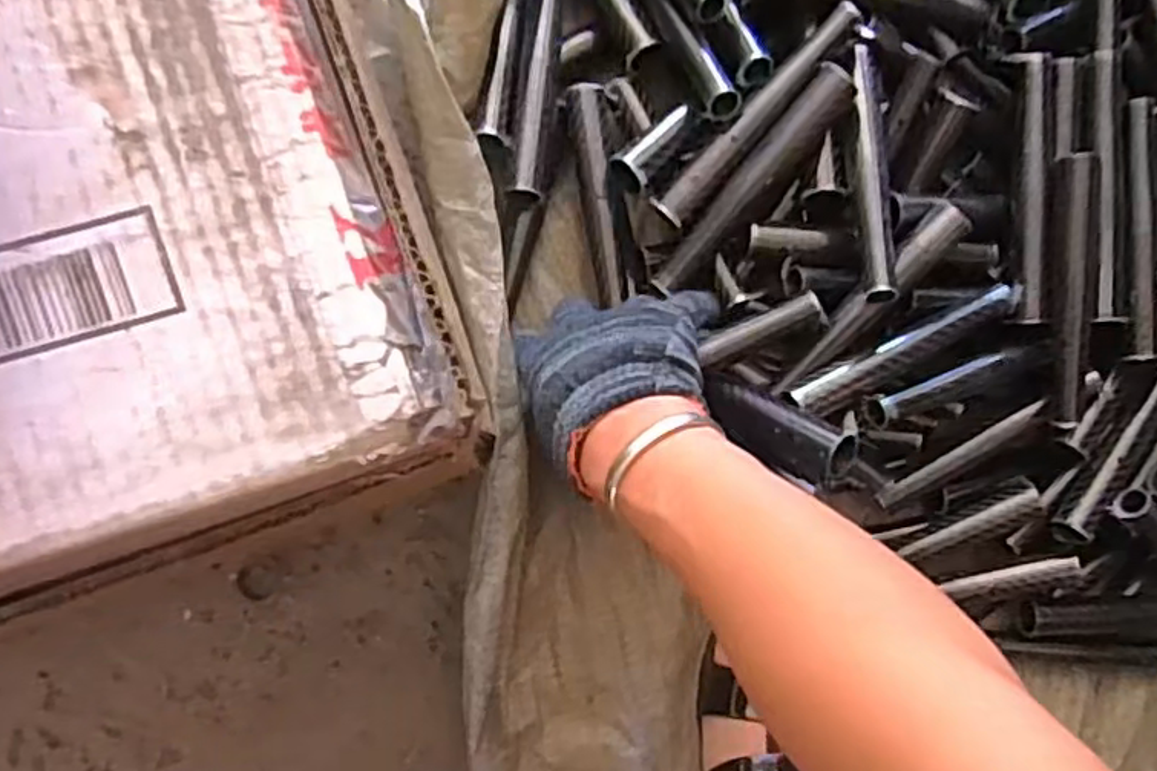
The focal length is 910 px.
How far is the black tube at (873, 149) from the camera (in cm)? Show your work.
Edges: (860, 27), (884, 303)
Physical size ≈ 15.3 cm
Size in the image = √((884 − 860)² + (303 − 27)²) = 277 px
Distance = focal length × physical size ÷ size in the image = 910 × 15.3 ÷ 277 = 50.3 cm
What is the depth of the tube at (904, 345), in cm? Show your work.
Edges: (793, 406), (1018, 293)
Physical size ≈ 14.1 cm
Size in the image = √((1018 − 793)² + (406 − 293)²) = 252 px
Distance = focal length × physical size ÷ size in the image = 910 × 14.1 ÷ 252 = 50.9 cm
